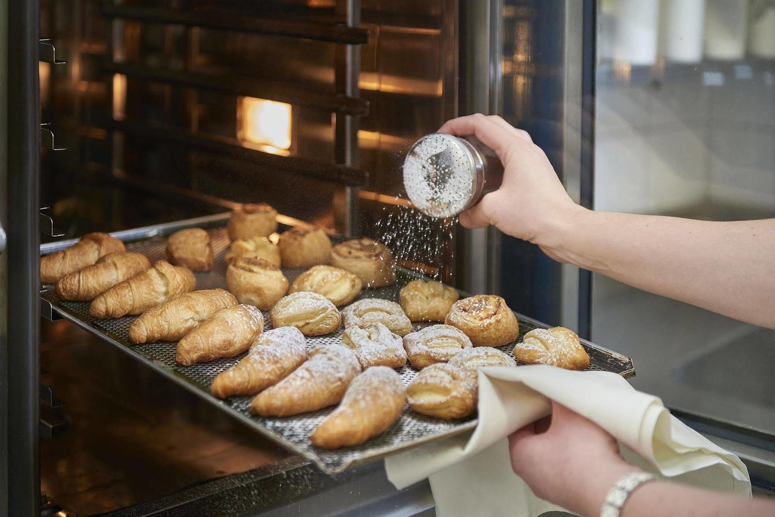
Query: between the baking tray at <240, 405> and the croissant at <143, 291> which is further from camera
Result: croissant
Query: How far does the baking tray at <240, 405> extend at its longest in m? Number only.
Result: 0.537
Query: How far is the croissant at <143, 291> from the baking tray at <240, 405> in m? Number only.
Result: 0.253
